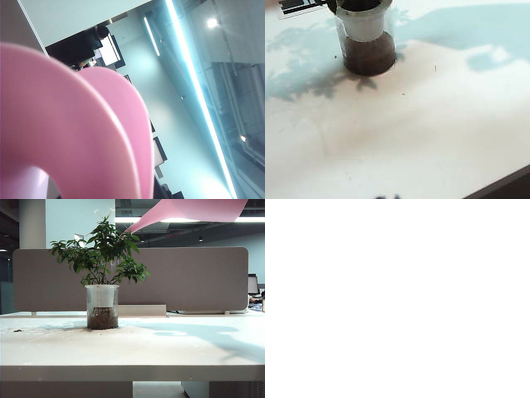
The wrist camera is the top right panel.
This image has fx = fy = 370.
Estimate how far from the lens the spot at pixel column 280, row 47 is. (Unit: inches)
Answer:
Estimated at 30.7 in.
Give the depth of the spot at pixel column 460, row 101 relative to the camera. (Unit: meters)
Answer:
0.647 m.
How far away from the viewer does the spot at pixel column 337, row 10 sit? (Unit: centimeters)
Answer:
It's 61.1 cm away.
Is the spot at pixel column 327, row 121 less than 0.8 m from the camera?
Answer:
yes
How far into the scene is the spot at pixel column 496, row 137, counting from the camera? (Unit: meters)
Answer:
Maybe 0.590 m.
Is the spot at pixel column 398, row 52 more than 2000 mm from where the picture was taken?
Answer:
no
